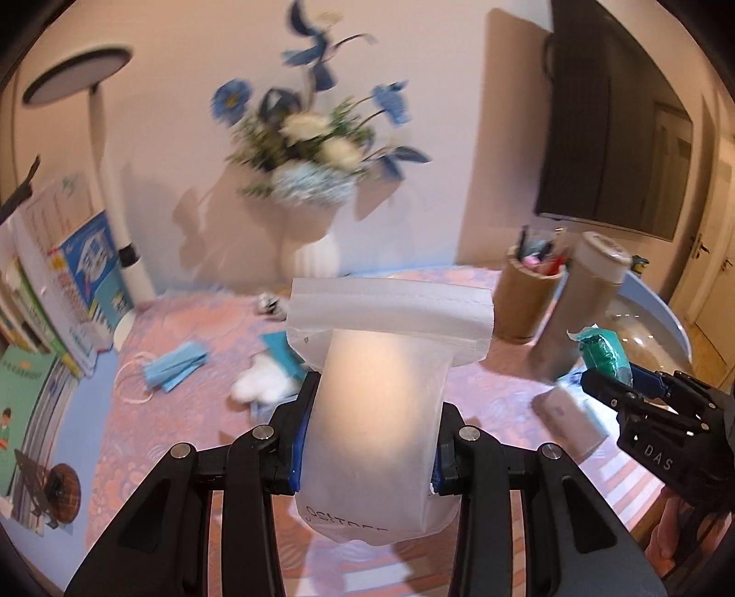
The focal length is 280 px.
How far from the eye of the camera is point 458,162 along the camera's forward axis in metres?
0.43

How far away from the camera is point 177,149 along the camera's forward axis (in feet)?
1.03

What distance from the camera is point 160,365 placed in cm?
28.4

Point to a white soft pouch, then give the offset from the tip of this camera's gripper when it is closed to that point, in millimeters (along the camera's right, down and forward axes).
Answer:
(381, 404), offset (6, -4, -45)

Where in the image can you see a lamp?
[106,184]

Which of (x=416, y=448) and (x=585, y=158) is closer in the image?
(x=416, y=448)

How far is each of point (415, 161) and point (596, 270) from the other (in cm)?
31.0

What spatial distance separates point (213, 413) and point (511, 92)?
680 millimetres

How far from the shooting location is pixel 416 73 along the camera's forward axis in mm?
321

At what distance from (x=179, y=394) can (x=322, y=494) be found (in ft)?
1.00

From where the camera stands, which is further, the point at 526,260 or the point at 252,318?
the point at 252,318

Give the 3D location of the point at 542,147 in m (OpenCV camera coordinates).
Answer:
(0.366, -0.328, 0.429)

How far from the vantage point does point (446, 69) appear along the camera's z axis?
1.051ft

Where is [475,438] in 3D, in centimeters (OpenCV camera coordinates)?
(3.3, 4.0, 7.4)

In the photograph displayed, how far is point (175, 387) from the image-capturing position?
0.29 meters

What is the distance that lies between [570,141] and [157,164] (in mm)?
695

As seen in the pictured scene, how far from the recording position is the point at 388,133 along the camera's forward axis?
1.246ft

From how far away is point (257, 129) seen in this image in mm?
312

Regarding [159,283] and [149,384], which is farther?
[159,283]

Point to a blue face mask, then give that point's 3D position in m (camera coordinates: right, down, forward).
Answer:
(172,368), at (-0.235, 0.076, 0.283)
